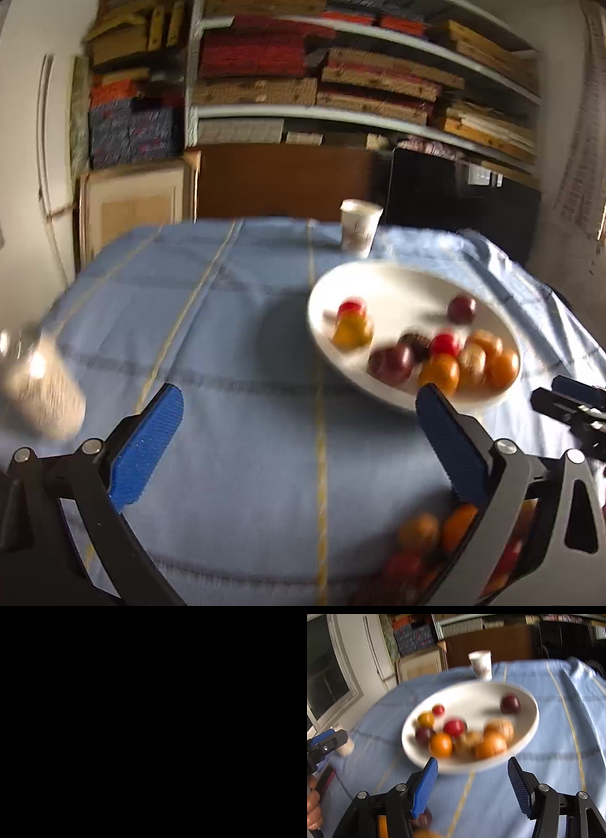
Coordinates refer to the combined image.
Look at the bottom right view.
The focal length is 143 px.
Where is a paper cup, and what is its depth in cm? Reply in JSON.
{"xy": [480, 665], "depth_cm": 41.7}
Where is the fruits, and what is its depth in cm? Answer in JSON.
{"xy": [470, 737], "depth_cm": 19.6}
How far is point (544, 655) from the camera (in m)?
0.96
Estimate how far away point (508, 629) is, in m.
0.97
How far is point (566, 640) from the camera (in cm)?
79.8
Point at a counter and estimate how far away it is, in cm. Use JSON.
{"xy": [588, 751], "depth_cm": 16.3}
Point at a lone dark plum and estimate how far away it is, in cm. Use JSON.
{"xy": [510, 704], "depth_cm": 25.0}
